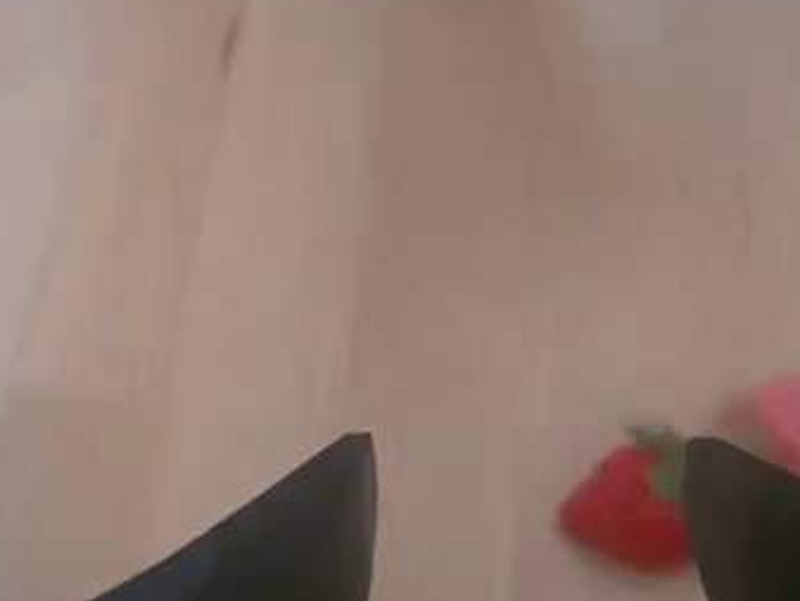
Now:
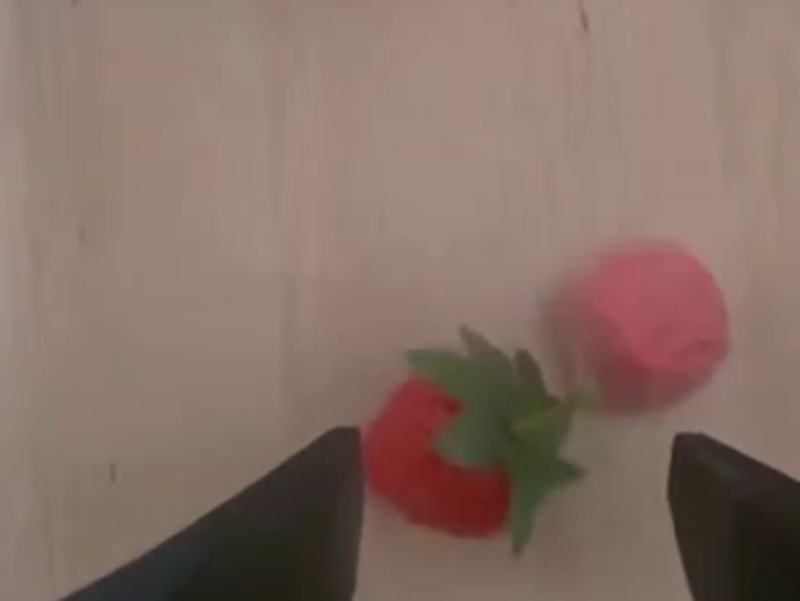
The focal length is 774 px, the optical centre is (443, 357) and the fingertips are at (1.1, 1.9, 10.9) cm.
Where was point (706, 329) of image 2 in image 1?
out of view
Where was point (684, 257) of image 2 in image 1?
out of view
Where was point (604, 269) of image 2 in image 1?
[764, 388]
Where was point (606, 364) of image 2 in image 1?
[765, 454]
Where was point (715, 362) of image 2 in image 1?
out of view
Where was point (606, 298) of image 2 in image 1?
[764, 404]
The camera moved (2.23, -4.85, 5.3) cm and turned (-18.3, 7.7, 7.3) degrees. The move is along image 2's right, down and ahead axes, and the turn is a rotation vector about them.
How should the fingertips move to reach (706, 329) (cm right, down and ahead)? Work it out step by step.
Match in image 1: out of view, so can't triangulate
Depth by eye: about 13.5 cm
Right of the camera = (x - centre x) * depth / focal length = (706 - 443) * 13.5 / 774 = 4.6 cm
Down from the camera = (y - centre y) * depth / focal length = (329 - 357) * 13.5 / 774 = -0.5 cm
Offset = (right, down, depth) - fingertips = (4.6, -0.5, 13.5) - (1.1, 1.9, 10.9) = (3.5, -2.4, 2.6) cm
Is that point where the fingertips would close? no
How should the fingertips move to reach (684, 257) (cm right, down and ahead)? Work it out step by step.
Match in image 1: out of view, so can't triangulate
Depth by eye: about 13.7 cm
Right of the camera = (x - centre x) * depth / focal length = (684 - 443) * 13.7 / 774 = 4.3 cm
Down from the camera = (y - centre y) * depth / focal length = (257 - 357) * 13.7 / 774 = -1.8 cm
Offset = (right, down, depth) - fingertips = (4.3, -1.8, 13.7) - (1.1, 1.9, 10.9) = (3.2, -3.7, 2.8) cm
Is that point where the fingertips would close? no
